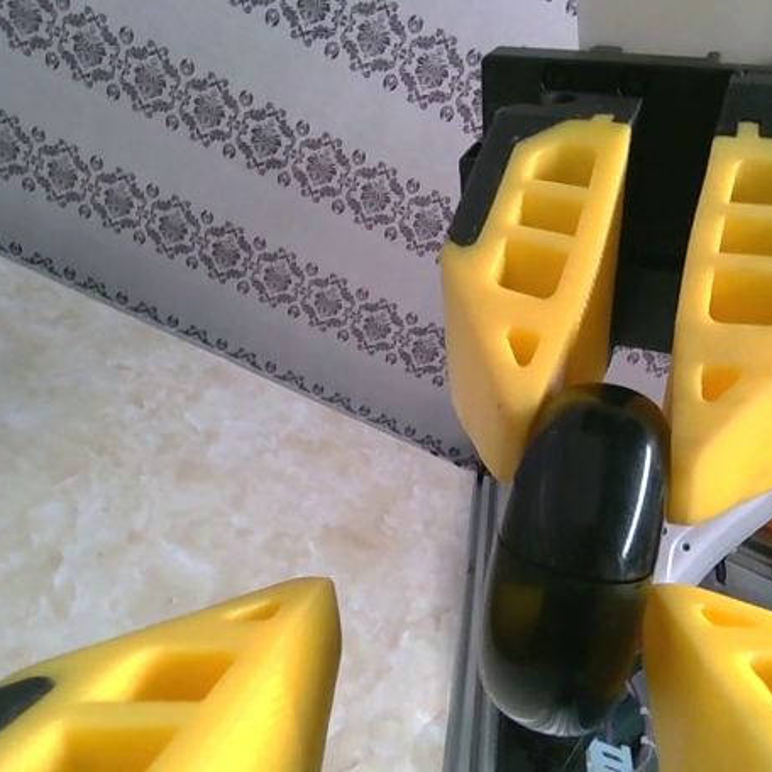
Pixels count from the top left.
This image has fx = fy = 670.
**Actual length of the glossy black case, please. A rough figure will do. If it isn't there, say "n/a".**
46 millimeters

